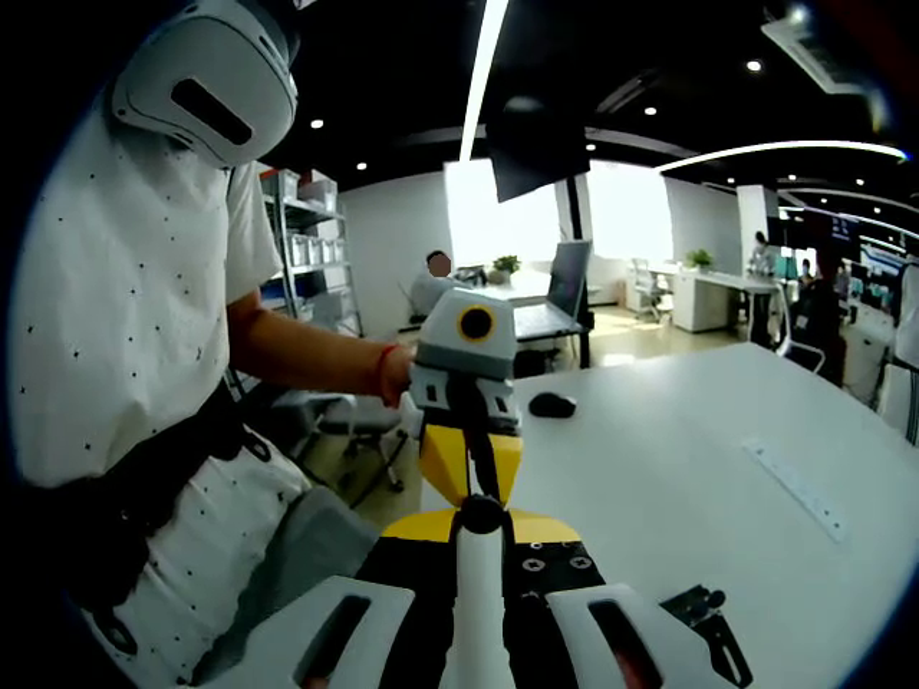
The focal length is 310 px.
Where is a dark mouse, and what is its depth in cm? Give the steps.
Location: (547, 405)
Edges: (529, 403), (575, 406)
Size in pixels = √((575 − 529)² + (406 − 403)²) = 46 px
Physical size ≈ 9.6 cm
Depth = focal length × physical size ÷ size in pixels = 310 × 9.6 ÷ 46 = 64.7 cm
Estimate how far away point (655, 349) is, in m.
2.902
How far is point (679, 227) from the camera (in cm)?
404.9
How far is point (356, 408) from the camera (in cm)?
147.8
